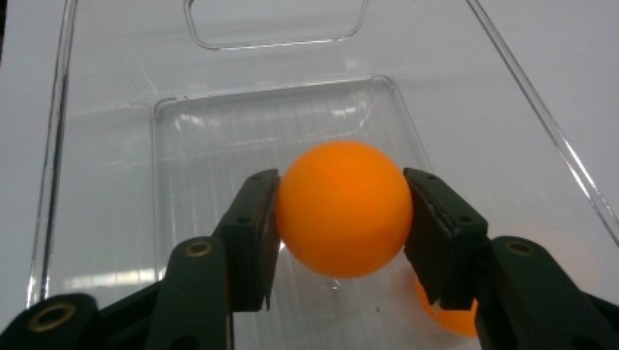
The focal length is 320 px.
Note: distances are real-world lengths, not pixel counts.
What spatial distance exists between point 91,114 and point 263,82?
0.102m

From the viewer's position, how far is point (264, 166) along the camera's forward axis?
17.8 cm

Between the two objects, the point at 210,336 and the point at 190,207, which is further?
the point at 190,207

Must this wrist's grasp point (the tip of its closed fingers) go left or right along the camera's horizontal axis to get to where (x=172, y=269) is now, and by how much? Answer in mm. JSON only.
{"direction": "left", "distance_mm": 37}

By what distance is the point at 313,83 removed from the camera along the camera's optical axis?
0.206m

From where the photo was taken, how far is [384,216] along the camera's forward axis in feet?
0.241

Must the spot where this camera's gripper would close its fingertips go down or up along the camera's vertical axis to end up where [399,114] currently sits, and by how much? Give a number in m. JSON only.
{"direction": "up", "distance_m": 0.046}

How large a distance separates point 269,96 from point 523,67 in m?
0.190

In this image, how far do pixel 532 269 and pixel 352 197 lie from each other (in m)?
0.037

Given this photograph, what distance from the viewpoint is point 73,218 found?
6.18 inches

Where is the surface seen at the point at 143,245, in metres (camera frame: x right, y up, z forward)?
(-0.082, -0.035, 0.155)

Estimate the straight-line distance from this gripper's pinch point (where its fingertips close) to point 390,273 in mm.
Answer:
71

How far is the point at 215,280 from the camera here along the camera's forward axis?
60 mm

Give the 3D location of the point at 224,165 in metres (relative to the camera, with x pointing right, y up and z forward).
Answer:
(-0.048, 0.005, 0.176)

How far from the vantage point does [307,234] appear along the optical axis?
0.250 ft

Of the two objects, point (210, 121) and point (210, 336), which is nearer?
point (210, 336)

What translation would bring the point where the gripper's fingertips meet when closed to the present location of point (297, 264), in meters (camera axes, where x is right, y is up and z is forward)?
(-0.016, -0.037, 0.044)

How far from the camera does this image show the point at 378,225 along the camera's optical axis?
0.073m

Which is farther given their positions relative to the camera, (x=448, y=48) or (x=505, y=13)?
(x=505, y=13)

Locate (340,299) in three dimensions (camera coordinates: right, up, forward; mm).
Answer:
(15, -60, 153)

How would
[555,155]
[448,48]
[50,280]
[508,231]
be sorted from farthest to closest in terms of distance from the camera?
[448,48] > [555,155] > [508,231] > [50,280]

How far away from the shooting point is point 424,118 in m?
0.204

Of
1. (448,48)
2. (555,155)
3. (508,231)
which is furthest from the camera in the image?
(448,48)

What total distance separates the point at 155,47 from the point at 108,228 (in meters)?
0.120

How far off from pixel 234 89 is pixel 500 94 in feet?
0.596

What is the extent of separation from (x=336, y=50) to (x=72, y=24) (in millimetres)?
175

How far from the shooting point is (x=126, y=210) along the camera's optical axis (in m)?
0.161
